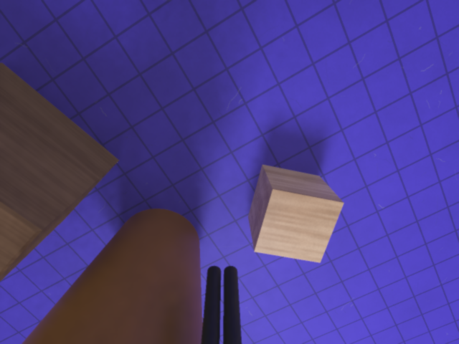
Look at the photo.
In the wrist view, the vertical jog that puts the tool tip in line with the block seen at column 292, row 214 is 11 millimeters up.
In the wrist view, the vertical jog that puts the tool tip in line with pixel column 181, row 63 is 73 millimeters up.
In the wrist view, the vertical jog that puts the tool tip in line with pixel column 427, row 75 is 67 millimeters up.
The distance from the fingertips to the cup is 31 millimeters.
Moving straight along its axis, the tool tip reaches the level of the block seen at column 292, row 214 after 24 millimeters.
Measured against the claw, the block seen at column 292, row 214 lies right.
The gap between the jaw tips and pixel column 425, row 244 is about 137 millimeters.
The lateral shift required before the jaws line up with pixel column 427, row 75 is 98 millimeters to the right.
